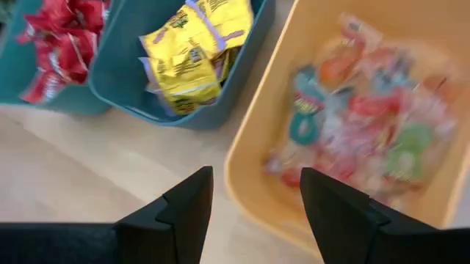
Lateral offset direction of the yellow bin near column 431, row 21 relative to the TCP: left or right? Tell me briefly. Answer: From what I can see, right.
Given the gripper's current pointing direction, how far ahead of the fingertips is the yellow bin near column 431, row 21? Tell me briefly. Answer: Looks like 4.4 in.
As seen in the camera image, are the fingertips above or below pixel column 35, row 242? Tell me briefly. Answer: In the camera image, the fingertips are above pixel column 35, row 242.
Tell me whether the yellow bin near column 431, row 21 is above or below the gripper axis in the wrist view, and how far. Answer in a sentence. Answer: It's 2.9 in up.
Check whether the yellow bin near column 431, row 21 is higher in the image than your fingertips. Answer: Yes.
